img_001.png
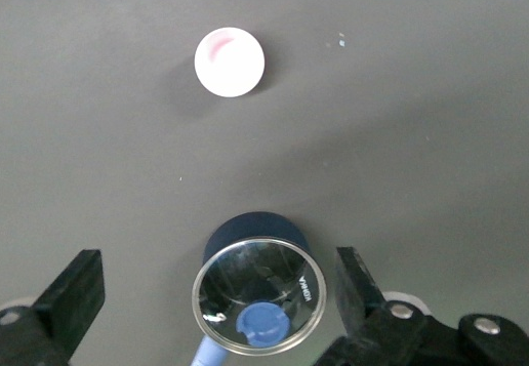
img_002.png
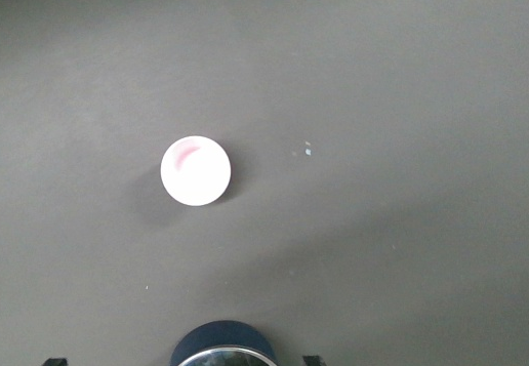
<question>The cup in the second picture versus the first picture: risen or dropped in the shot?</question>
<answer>dropped</answer>
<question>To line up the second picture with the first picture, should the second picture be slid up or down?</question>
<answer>up</answer>
